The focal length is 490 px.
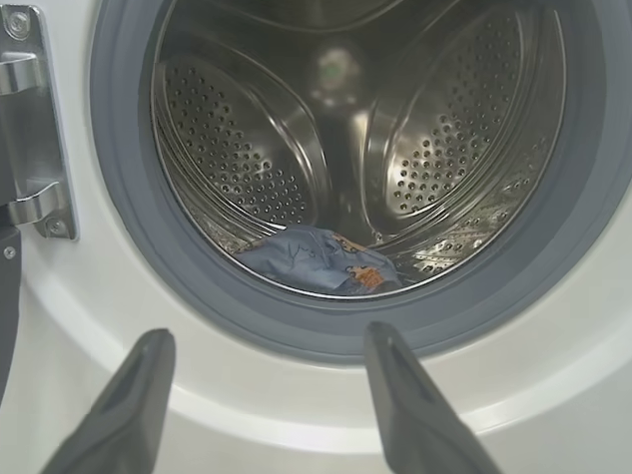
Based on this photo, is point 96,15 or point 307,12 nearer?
point 96,15

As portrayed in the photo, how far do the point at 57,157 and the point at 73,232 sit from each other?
5.2 centimetres

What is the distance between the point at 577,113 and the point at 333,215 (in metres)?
0.41

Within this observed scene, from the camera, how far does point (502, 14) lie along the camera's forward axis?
609 millimetres

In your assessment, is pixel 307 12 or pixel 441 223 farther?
pixel 441 223

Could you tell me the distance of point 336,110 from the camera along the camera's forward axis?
0.64m

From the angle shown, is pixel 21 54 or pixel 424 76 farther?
pixel 424 76

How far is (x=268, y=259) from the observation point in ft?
1.68

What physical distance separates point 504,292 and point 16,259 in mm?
323

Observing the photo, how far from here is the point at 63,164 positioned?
30.6 centimetres

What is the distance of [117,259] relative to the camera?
0.34 meters

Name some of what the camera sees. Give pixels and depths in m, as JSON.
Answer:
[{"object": "perforated steel drum", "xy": [341, 104], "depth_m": 0.641}]

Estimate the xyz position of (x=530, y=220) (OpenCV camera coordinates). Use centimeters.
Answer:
(15.1, -1.1, 35.9)

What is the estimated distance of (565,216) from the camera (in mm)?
334

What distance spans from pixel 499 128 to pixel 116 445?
2.197 ft

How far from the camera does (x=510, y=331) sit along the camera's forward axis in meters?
0.37

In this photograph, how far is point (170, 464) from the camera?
400mm

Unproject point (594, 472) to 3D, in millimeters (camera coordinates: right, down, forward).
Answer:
(238, 201, 411)
